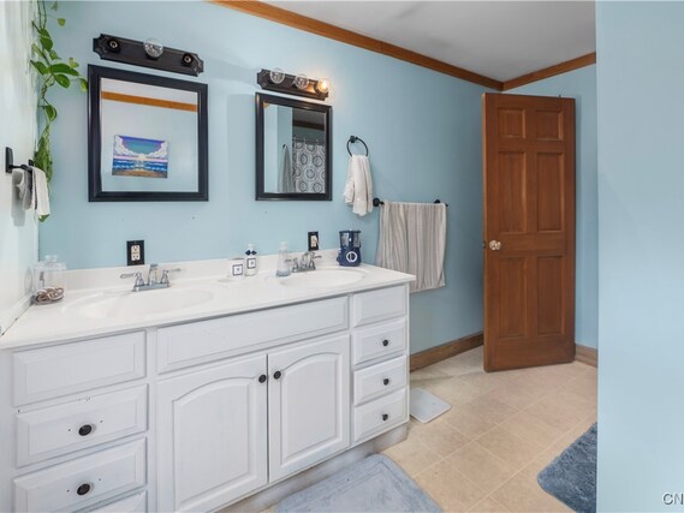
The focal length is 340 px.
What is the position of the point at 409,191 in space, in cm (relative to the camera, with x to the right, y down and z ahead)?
(49, -48, 254)

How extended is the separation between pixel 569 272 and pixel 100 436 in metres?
3.09

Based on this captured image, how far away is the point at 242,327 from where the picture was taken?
4.09 ft

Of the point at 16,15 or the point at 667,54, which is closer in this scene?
the point at 667,54

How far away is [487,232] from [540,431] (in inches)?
51.4

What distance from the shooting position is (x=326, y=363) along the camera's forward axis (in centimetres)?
148

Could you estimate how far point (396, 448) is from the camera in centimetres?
178

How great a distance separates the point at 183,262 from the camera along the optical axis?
164cm

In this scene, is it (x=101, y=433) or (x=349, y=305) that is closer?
(x=101, y=433)

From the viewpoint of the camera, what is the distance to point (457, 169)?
287 centimetres

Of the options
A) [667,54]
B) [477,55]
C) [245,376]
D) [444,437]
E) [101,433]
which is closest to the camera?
[667,54]

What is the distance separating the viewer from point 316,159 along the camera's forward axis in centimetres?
205

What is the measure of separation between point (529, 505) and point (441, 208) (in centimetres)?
186

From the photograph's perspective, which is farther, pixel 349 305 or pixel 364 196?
pixel 364 196

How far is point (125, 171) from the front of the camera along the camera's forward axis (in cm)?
150

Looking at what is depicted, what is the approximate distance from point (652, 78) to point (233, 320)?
136cm

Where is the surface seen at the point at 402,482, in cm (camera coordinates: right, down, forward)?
(27, 101, 154)

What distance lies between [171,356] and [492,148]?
2458 mm

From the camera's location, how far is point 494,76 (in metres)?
3.01

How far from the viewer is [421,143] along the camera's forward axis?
2.60m

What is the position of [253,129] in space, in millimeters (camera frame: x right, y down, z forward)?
(-488, -694, 1825)

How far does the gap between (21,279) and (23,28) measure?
0.90 m

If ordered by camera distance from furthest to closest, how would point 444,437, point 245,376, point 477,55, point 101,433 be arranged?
point 477,55 → point 444,437 → point 245,376 → point 101,433
